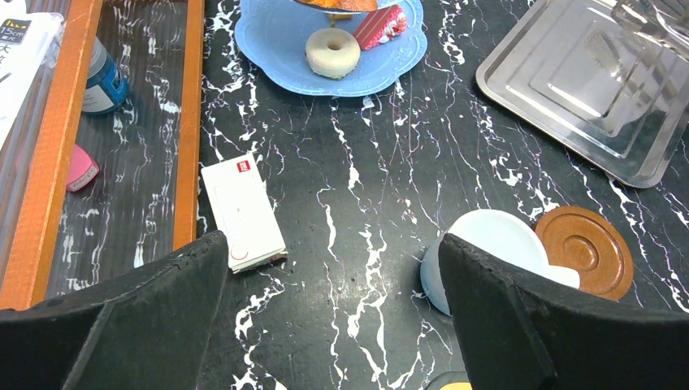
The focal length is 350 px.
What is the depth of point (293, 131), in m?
0.426
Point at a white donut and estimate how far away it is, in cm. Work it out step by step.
Position in the image: (333, 52)
Edge pixels: (306, 53), (360, 53)
Apparent size = 360 − 306 = 54 px
Real size ≈ 6.8 cm
Depth = focal length × real size ÷ apparent size = 350 × 6.8 ÷ 54 = 44.1 cm
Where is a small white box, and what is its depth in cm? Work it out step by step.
Position in the image: (237, 197)
Edge pixels: (216, 221), (270, 204)
Apparent size = √((270 − 216)² + (221 − 204)²) = 57 px
Real size ≈ 5.4 cm
Depth = focal length × real size ÷ apparent size = 350 × 5.4 ÷ 57 = 33.2 cm
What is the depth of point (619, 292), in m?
0.360
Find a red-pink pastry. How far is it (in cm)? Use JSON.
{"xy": [383, 24], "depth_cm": 46.3}
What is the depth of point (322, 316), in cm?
34.4
